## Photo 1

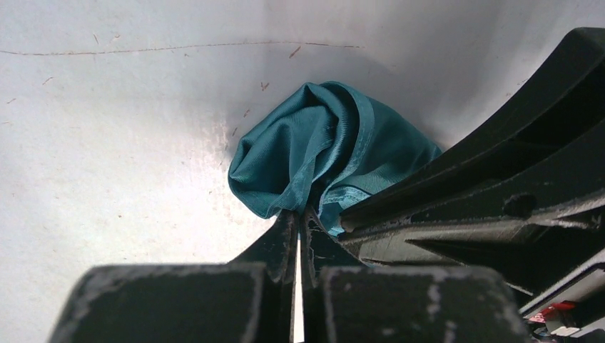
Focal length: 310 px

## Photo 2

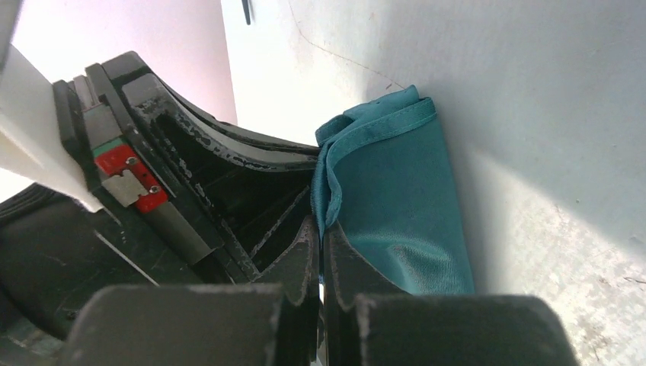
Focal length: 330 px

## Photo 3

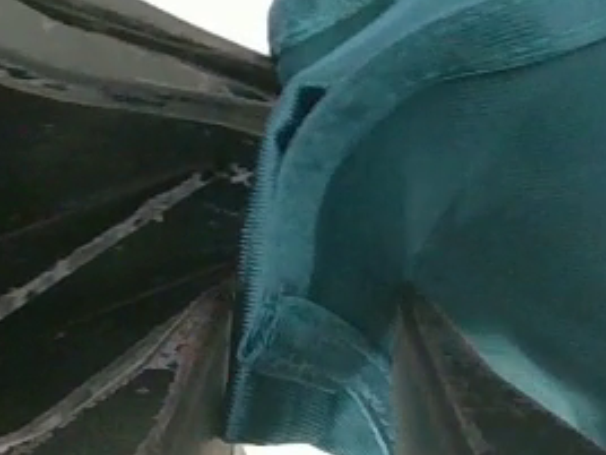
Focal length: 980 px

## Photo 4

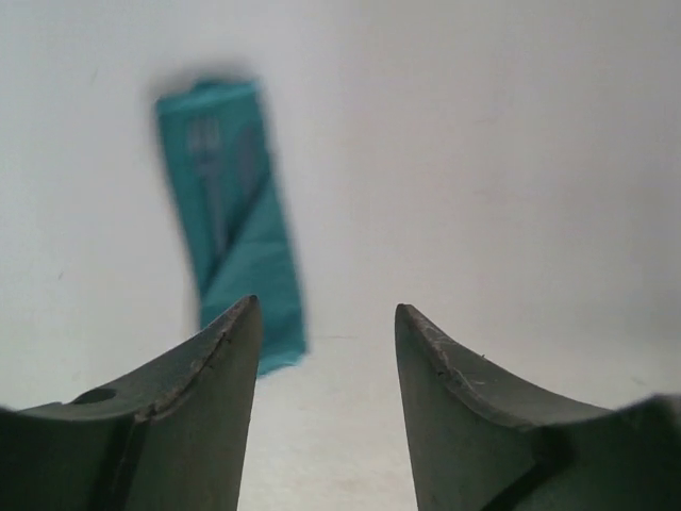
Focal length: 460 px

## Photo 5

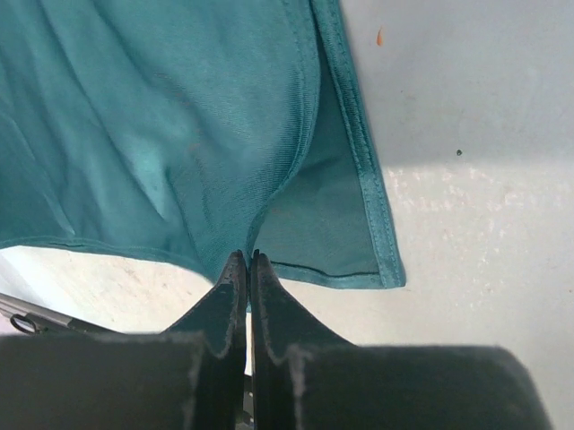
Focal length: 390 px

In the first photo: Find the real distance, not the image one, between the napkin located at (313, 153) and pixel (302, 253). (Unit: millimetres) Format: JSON {"value_mm": 50}
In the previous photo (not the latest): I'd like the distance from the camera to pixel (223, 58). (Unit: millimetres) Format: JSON {"value_mm": 402}
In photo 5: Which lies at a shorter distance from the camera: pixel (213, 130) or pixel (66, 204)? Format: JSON {"value": "pixel (213, 130)"}
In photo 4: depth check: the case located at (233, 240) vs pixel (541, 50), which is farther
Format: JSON {"value": "pixel (541, 50)"}
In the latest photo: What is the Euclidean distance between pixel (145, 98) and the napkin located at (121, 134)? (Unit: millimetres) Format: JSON {"value_mm": 36}
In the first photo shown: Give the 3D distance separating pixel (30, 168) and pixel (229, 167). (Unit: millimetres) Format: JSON {"value_mm": 86}
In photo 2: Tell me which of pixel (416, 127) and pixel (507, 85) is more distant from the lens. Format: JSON {"value": "pixel (416, 127)"}
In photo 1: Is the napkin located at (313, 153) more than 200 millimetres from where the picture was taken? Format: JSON {"value": false}
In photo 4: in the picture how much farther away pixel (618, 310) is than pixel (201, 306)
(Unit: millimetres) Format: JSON {"value_mm": 130}
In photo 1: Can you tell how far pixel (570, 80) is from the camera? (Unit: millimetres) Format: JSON {"value_mm": 95}
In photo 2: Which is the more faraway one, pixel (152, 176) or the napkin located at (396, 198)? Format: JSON {"value": "napkin located at (396, 198)"}
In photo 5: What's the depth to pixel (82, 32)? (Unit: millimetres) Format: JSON {"value_mm": 175}
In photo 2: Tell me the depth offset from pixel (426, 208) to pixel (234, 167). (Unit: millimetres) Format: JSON {"value_mm": -29}
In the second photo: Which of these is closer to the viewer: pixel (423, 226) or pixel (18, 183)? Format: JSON {"value": "pixel (423, 226)"}
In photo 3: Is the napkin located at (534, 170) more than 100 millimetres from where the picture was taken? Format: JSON {"value": true}
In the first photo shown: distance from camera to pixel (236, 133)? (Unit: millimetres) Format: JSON {"value_mm": 147}
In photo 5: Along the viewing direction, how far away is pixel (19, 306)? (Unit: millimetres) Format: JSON {"value_mm": 620}
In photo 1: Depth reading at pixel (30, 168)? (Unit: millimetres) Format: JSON {"value_mm": 135}
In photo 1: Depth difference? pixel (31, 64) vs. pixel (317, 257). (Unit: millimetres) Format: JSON {"value_mm": 28}
